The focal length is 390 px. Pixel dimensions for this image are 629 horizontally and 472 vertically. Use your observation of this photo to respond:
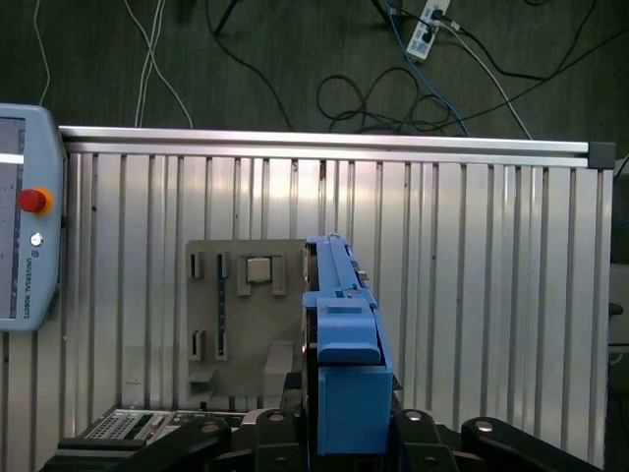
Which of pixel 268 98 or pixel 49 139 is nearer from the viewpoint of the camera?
pixel 49 139

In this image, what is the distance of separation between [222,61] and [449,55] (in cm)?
81.5

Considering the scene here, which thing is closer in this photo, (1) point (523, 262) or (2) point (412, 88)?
(1) point (523, 262)

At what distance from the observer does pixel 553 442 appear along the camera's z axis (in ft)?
1.832

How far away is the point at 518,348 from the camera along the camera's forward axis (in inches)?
21.84

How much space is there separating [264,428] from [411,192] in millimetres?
488

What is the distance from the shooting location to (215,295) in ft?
1.764

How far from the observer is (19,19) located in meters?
1.396

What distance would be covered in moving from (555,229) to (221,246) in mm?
475

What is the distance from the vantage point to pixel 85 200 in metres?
0.545

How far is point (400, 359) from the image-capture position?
0.553 metres

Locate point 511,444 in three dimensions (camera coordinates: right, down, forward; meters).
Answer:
(0.052, 0.054, 0.101)

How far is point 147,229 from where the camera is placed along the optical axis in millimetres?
547

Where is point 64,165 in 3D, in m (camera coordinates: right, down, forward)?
(-0.333, -0.101, 0.519)

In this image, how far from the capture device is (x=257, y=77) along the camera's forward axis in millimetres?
1387

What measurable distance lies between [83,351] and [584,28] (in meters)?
1.826

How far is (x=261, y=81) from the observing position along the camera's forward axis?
1.388 meters

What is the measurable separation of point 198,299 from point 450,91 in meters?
1.243

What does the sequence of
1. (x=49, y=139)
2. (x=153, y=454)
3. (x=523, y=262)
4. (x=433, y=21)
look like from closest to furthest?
(x=153, y=454), (x=49, y=139), (x=523, y=262), (x=433, y=21)

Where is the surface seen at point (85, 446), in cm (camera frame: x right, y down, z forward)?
(-24.0, 21.8, 40.8)

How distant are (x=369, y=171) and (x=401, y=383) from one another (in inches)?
12.03

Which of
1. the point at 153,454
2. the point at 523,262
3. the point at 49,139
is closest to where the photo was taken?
the point at 153,454
